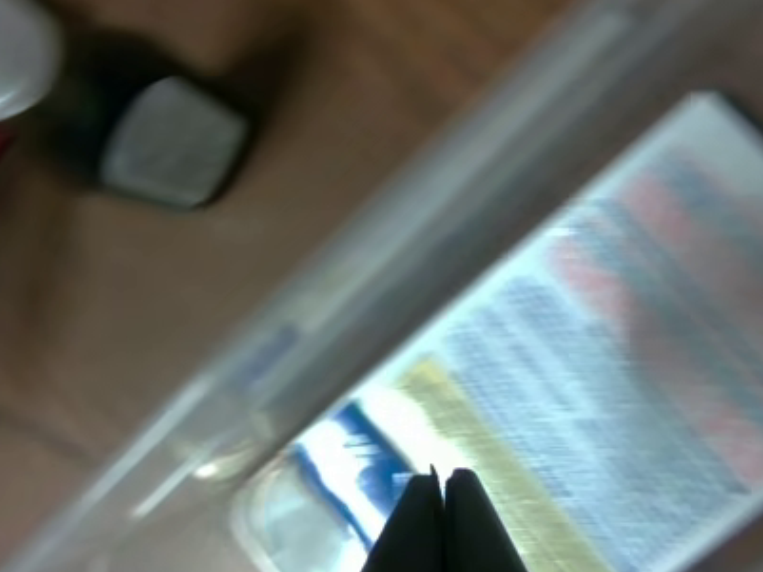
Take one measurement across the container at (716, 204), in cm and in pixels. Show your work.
Actual span ≈ 15.5 cm
Edges: (362, 214), (696, 563)
Apparent span = √((696 − 362)² + (563 − 214)²) = 483 px
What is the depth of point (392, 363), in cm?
18.9
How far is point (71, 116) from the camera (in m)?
0.159
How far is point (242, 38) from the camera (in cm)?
23.7
